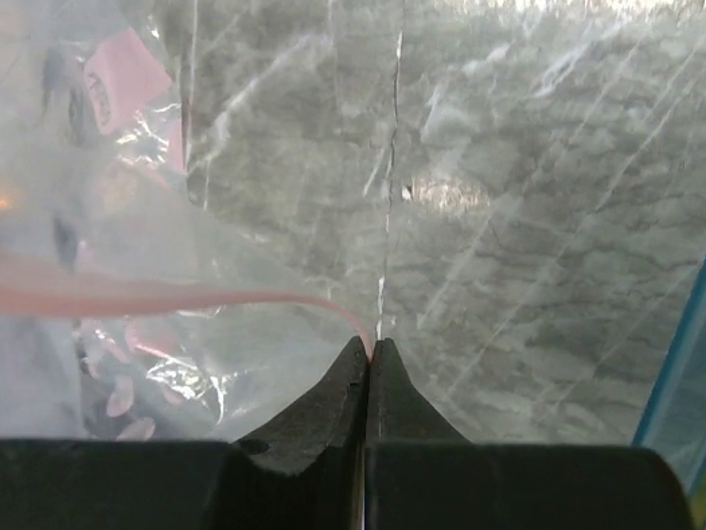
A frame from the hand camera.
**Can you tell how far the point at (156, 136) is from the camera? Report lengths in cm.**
33.0 cm

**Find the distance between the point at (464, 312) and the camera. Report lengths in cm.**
21.8 cm

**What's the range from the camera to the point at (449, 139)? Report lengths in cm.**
19.9 cm

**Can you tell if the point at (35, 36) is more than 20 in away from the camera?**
no

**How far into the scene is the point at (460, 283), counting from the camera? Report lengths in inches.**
8.5 in

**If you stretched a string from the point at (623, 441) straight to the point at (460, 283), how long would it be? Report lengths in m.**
0.086 m

